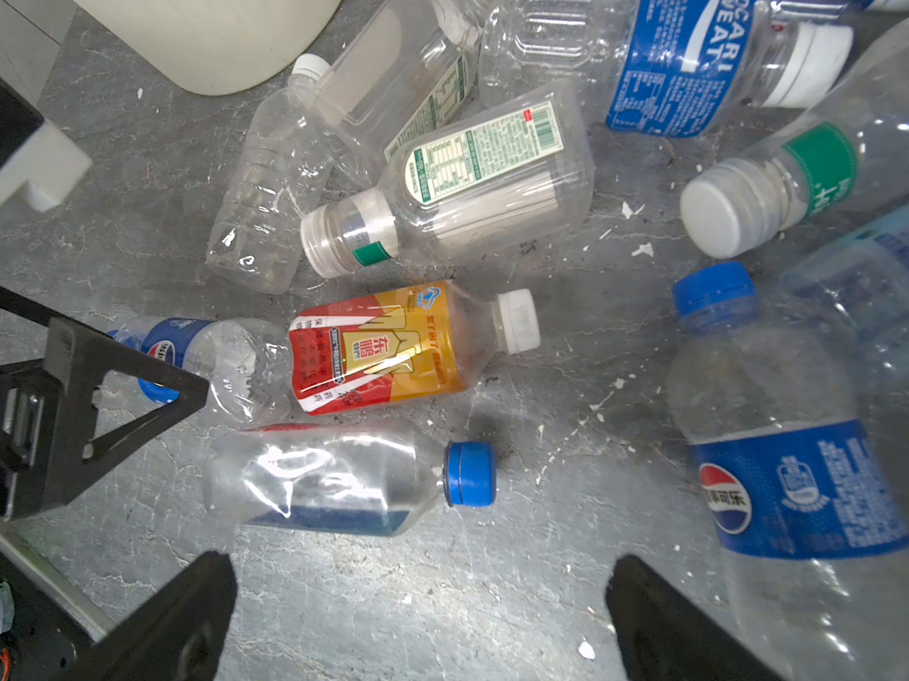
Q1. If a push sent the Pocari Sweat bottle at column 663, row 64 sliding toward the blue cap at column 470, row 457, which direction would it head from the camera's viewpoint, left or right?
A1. Left

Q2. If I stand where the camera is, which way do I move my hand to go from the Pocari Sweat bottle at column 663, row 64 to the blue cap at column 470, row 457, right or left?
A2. Left

